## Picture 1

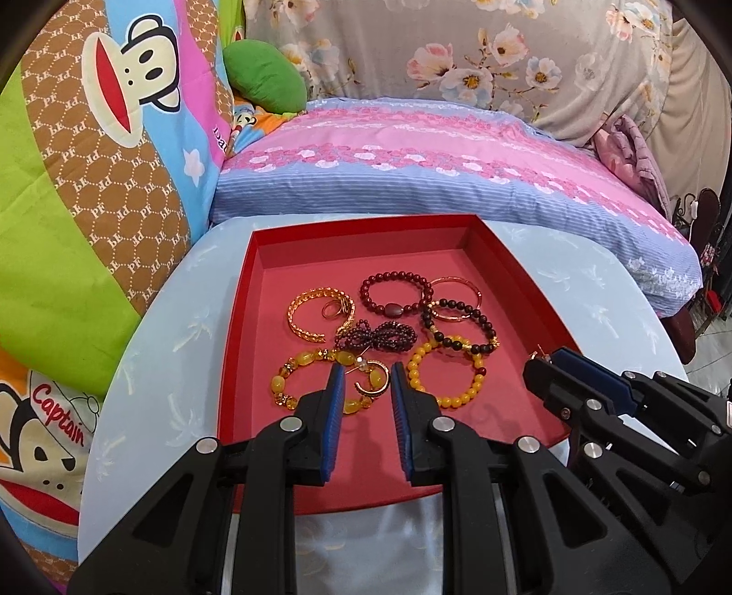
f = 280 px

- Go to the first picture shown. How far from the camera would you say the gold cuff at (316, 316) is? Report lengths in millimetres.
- 245 millimeters.
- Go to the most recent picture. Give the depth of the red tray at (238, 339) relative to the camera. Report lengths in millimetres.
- 185 millimeters.
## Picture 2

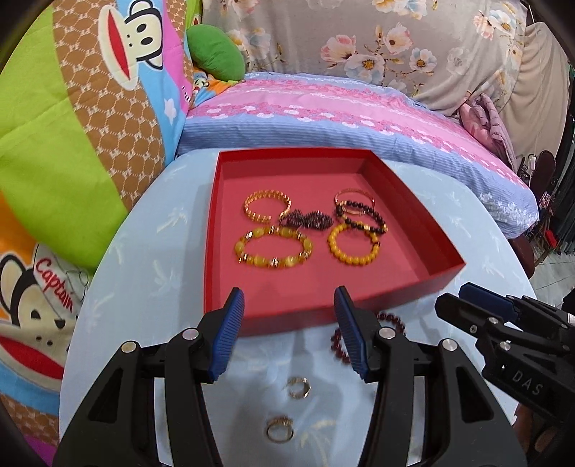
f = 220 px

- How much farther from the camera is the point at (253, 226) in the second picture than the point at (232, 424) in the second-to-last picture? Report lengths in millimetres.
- 113 millimeters.
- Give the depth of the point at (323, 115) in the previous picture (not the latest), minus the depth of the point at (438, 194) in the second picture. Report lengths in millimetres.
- 392 millimeters.
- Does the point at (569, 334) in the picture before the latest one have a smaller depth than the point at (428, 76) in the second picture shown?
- Yes.
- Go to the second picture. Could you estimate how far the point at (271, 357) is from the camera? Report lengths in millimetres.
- 159 millimeters.
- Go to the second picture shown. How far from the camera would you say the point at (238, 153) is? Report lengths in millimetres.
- 294 millimeters.
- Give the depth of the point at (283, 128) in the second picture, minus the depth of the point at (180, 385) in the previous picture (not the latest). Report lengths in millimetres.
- 237 millimeters.
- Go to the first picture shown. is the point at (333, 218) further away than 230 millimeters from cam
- Yes.
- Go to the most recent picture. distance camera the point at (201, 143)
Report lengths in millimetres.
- 438 millimeters.
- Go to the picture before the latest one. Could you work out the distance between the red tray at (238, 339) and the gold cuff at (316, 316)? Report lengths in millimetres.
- 77 millimeters.
